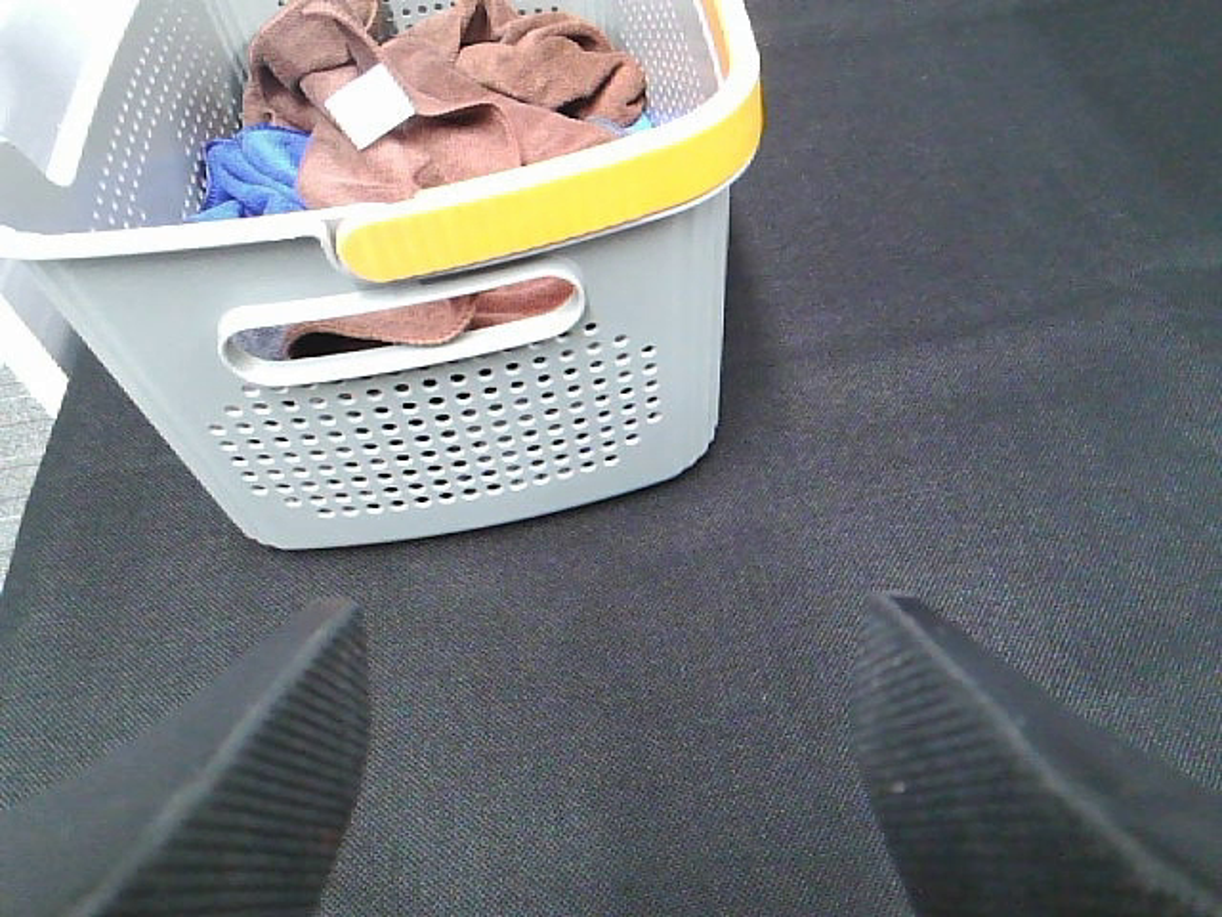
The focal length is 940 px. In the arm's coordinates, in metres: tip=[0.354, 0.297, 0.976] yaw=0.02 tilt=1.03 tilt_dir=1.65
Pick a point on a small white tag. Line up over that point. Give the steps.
Small white tag: at (371, 106)
Going straight down, the gripper lands: below the picture
Error right in the picture ≈ -0.122 m
Error up in the picture ≈ 0.342 m
Picture right, in the arm's axes = (cos(yaw), sin(yaw)) = (cos(0.02), sin(0.02)) = (1.000, 0.020)
Picture up, in the arm's axes = (-sin(yaw), cos(yaw)) = (-0.020, 1.000)
Move = error right · picture right + error up · picture up = -0.122 · (1.000, 0.020) + 0.342 · (-0.020, 1.000) = (-0.129, 0.340) m
Target = tip + move = (0.354, 0.297) + (-0.129, 0.340) = (0.225, 0.637) m
Distance to move = √((-0.129)² + 0.340²) = 0.364 m
Lined up before the move (within 0.02 m)? 0.364 ≥ 0.02, so no
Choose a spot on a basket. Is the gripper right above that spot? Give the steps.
Basket: at (575, 405)
Going straight down, the gripper lands: below the picture
Error right in the picture ≈ -0.026 m
Error up in the picture ≈ 0.186 m
Picture right, in the arm's axes = (cos(yaw), sin(yaw)) = (cos(0.02), sin(0.02)) = (1.000, 0.020)
Picture up, in the arm's axes = (-sin(yaw), cos(yaw)) = (-0.020, 1.000)
Move = error right · picture right + error up · picture up = -0.026 · (1.000, 0.020) + 0.186 · (-0.020, 1.000) = (-0.030, 0.185) m
Target = tip + move = (0.354, 0.297) + (-0.030, 0.185) = (0.324, 0.482) m
Distance to move = √((-0.030)² + 0.185²) = 0.187 m
Lined up (within 0.02 m)? 0.187 ≥ 0.02, so no
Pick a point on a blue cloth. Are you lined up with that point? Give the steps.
Blue cloth: at (252, 167)
Going straight down, the gripper lands: below the picture
Error right in the picture ≈ -0.195 m
Error up in the picture ≈ 0.352 m
Picture right, in the arm's axes = (cos(yaw), sin(yaw)) = (cos(0.02), sin(0.02)) = (1.000, 0.020)
Picture up, in the arm's axes = (-sin(yaw), cos(yaw)) = (-0.020, 1.000)
Move = error right · picture right + error up · picture up = -0.195 · (1.000, 0.020) + 0.352 · (-0.020, 1.000) = (-0.202, 0.348) m
Target = tip + move = (0.354, 0.297) + (-0.202, 0.348) = (0.152, 0.645) m
Distance to move = √((-0.202)² + 0.348²) = 0.402 m
Lined up (within 0.02 m)? 0.402 ≥ 0.02, so no
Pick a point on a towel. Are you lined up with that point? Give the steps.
Towel: at (472, 128)
Going straight down, the gripper lands: below the picture
Error right in the picture ≈ -0.077 m
Error up in the picture ≈ 0.343 m
Picture right, in the arm's axes = (cos(yaw), sin(yaw)) = (cos(0.02), sin(0.02)) = (1.000, 0.020)
Picture up, in the arm's axes = (-sin(yaw), cos(yaw)) = (-0.020, 1.000)
Move = error right · picture right + error up · picture up = -0.077 · (1.000, 0.020) + 0.343 · (-0.020, 1.000) = (-0.084, 0.341) m
Target = tip + move = (0.354, 0.297) + (-0.084, 0.341) = (0.270, 0.638) m
Distance to move = √((-0.084)² + 0.341²) = 0.351 m
Lined up (within 0.02 m)? 0.351 ≥ 0.02, so no
